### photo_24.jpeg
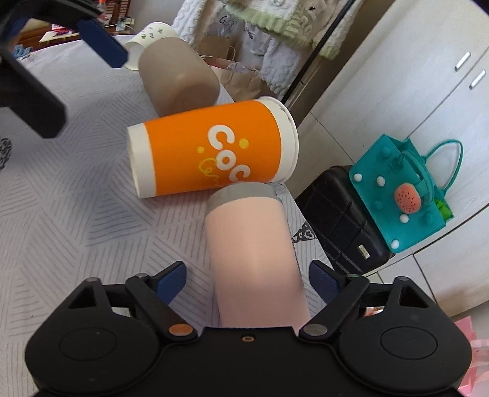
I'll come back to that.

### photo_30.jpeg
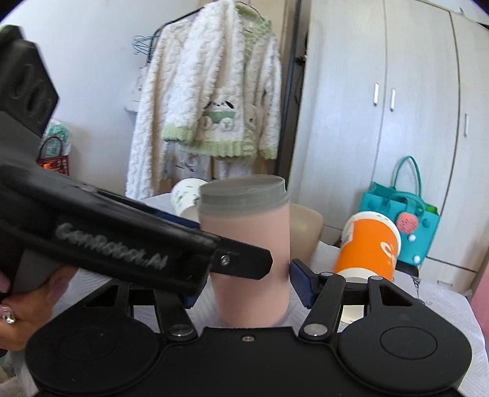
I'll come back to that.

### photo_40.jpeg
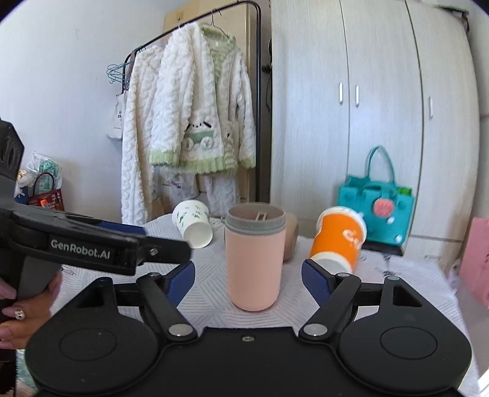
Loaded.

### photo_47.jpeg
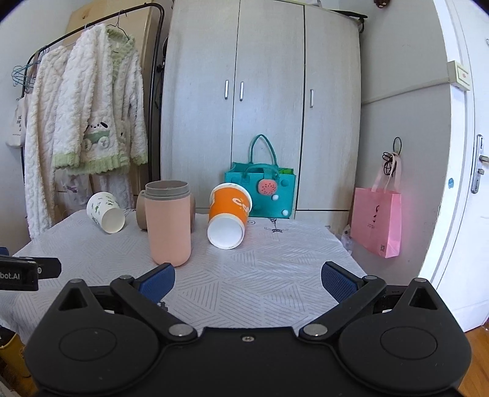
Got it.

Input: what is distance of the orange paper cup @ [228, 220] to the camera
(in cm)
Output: about 35.2 centimeters
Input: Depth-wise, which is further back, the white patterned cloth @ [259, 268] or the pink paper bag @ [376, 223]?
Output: the pink paper bag
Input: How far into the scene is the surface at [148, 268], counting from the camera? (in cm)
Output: about 28.8 centimeters
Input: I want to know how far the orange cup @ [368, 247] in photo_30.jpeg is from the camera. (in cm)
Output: about 21.0 centimeters
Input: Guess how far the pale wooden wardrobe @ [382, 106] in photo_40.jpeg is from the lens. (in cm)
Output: about 76.8 centimeters
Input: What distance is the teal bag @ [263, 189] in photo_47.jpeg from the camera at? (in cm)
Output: about 91.6 centimeters
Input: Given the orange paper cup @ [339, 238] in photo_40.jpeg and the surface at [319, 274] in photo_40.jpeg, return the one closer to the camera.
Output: the surface at [319, 274] in photo_40.jpeg
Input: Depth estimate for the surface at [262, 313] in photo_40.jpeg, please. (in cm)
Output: about 24.0 centimeters
